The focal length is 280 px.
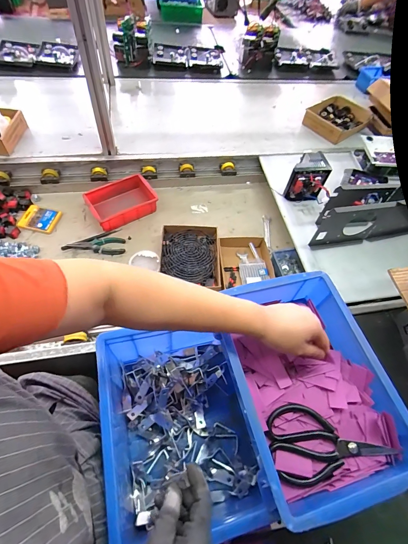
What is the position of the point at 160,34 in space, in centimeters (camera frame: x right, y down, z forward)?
(-21.5, -117.6, 138.9)

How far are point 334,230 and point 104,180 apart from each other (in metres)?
0.720

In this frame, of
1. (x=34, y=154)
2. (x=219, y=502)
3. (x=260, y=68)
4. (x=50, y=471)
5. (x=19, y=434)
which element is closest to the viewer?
(x=19, y=434)

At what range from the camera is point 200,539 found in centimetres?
29.2

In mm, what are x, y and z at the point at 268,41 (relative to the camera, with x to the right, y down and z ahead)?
(290, -1035, 1260)

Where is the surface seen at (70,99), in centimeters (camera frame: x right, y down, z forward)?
(-50.9, -66.1, 107.6)

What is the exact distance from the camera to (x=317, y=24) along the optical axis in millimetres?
1742

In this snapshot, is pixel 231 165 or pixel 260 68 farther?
pixel 260 68

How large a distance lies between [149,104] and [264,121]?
0.479 m

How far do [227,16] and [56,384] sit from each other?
7.426 ft

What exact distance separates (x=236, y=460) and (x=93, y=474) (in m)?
0.250

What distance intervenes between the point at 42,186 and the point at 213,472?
901mm

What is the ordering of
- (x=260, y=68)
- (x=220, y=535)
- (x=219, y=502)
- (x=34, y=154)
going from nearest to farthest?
1. (x=220, y=535)
2. (x=219, y=502)
3. (x=34, y=154)
4. (x=260, y=68)

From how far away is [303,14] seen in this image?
182.8cm

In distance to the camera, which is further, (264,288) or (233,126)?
(233,126)

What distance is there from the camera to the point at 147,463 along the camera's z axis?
486mm

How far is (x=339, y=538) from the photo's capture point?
467 mm

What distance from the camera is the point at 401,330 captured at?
675mm

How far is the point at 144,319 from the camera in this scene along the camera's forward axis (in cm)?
33.4

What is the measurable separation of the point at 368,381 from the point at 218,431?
10.85 inches

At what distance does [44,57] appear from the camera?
3.804 feet

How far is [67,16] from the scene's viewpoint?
1.527 meters

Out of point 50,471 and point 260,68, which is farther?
point 260,68
